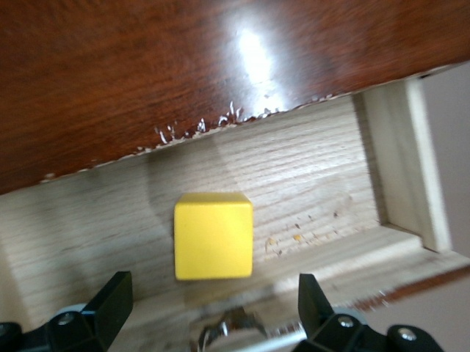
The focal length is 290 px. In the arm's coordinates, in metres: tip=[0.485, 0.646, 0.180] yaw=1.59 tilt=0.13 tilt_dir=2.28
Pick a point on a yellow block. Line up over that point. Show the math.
Yellow block: pixel (214, 236)
Going straight down, the gripper lands at: (216, 268)
Gap right in the image ≈ -0.002 m
Gap up in the image ≈ 0.021 m
Image right, in the arm's axes = (cos(yaw), sin(yaw)) = (cos(1.59), sin(1.59)) = (-0.019, 1.000)
Image up, in the arm's axes = (-sin(yaw), cos(yaw)) = (-1.000, -0.019)
Move = gap right * image right + gap up * image up = -0.002 * (-0.019, 1.000) + 0.021 * (-1.000, -0.019) = (-0.021, -0.002) m
Goal = tip + move = (0.485, 0.646) + (-0.021, -0.002) = (0.464, 0.644) m
Distance to move = sqrt((-0.021)^2 + (-0.002)^2) = 0.021 m
Already lined up (within 0.02 m)? 0.021 >= 0.02, so no
